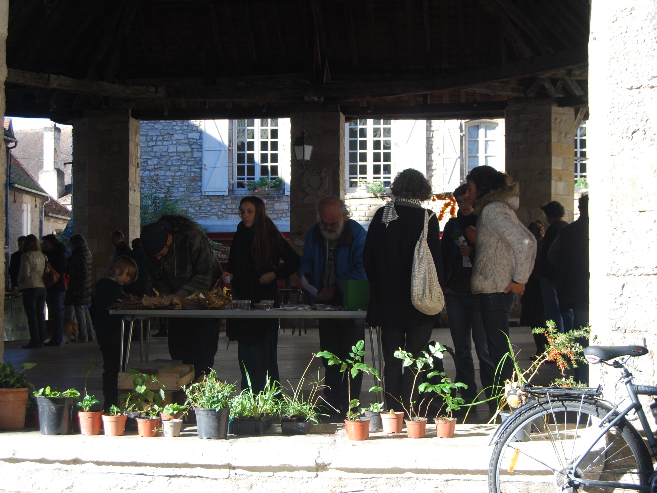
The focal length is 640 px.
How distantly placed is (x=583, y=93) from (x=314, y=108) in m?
3.77

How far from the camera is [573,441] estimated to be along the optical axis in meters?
2.71

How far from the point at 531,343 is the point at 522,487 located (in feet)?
17.2

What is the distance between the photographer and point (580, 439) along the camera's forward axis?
3086 millimetres

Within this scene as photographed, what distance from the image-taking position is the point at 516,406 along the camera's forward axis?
3.13 meters

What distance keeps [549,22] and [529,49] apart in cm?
51

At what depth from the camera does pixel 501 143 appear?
1733 centimetres

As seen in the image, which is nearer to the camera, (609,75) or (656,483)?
(656,483)

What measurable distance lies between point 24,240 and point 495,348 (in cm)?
650

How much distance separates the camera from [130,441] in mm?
3119

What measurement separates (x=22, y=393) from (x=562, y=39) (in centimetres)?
721

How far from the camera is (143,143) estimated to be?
17740mm

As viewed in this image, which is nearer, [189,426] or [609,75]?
[609,75]

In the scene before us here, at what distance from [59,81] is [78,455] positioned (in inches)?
254

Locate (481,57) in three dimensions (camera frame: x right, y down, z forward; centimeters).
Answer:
(218, -270, 924)

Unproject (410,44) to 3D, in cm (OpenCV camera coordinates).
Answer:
(117, -287, 917)

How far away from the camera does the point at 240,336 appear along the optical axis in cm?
420

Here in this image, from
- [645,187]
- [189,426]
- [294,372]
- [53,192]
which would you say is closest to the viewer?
[645,187]

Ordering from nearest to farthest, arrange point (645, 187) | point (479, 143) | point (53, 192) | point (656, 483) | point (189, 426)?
point (656, 483)
point (645, 187)
point (189, 426)
point (479, 143)
point (53, 192)

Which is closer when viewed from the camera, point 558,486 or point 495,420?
point 558,486

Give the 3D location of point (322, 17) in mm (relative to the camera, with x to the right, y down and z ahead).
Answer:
(-84, -3170, 8914)

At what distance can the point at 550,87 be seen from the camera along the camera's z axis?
29.3ft

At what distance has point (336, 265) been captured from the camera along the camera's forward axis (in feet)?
14.5
